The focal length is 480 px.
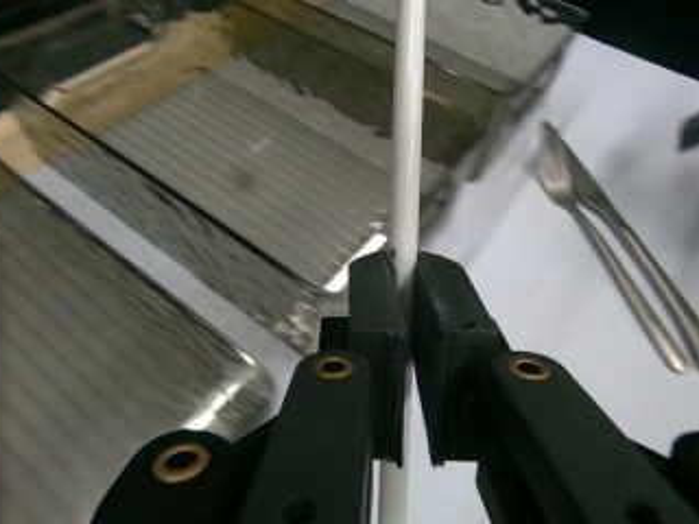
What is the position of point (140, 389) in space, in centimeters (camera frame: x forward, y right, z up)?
(24.4, -10.7, -6.5)

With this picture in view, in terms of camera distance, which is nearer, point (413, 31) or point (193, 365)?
point (413, 31)

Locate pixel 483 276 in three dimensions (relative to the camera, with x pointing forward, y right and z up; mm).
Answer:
(304, 87, -9)

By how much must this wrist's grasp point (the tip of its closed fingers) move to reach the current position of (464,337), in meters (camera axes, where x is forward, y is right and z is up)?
(-0.039, 0.006, -0.004)

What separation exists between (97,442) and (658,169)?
0.433 metres

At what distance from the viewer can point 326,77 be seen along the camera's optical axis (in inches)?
14.08

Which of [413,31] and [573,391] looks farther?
[413,31]

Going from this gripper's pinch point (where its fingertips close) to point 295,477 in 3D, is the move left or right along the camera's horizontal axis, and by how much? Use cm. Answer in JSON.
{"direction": "left", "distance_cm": 1.8}

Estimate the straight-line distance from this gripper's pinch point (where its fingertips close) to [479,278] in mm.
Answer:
203

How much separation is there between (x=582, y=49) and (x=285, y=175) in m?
0.347

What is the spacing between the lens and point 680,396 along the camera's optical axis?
0.881 ft

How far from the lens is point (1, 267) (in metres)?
0.276

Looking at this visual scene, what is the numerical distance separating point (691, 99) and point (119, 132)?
50.4 centimetres

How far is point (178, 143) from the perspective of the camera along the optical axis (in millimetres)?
348

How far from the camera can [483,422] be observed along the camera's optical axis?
7.2cm

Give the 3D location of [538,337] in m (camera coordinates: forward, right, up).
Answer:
(0.282, 0.114, -0.045)

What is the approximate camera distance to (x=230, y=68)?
401 millimetres

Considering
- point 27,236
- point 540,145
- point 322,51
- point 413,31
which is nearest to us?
point 413,31

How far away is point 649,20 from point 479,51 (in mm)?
270

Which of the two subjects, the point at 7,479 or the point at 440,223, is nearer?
the point at 7,479

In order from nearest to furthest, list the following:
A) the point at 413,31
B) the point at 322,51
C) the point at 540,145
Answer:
the point at 413,31
the point at 322,51
the point at 540,145

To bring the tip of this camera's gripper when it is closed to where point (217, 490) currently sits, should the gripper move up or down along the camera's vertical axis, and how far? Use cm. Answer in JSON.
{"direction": "down", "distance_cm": 1.7}

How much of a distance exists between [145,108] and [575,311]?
1.121ft

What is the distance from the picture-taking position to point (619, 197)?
35.5 centimetres

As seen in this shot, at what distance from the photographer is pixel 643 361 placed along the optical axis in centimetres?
28.0

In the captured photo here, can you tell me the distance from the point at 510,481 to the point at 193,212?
19.2 centimetres

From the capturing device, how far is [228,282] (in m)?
0.260
